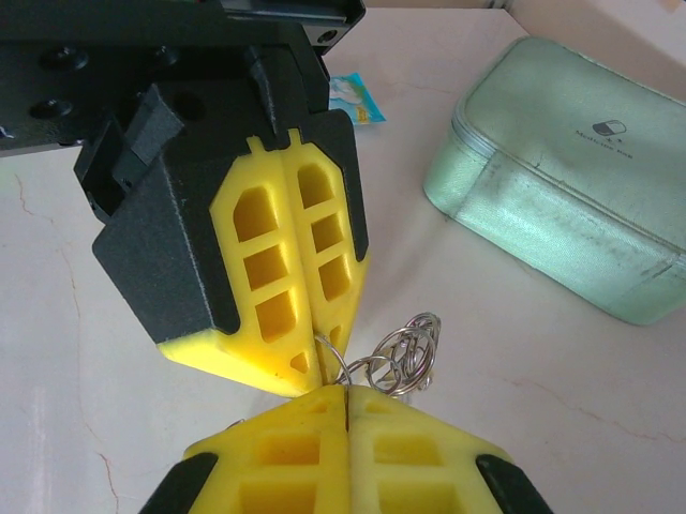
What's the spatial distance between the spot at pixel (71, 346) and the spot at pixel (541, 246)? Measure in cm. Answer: Approximately 36.9cm.
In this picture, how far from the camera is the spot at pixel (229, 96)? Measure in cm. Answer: Approximately 8.5cm.
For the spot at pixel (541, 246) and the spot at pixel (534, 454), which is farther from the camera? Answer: The spot at pixel (541, 246).
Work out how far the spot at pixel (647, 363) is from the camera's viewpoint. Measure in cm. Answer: Approximately 35.2cm.
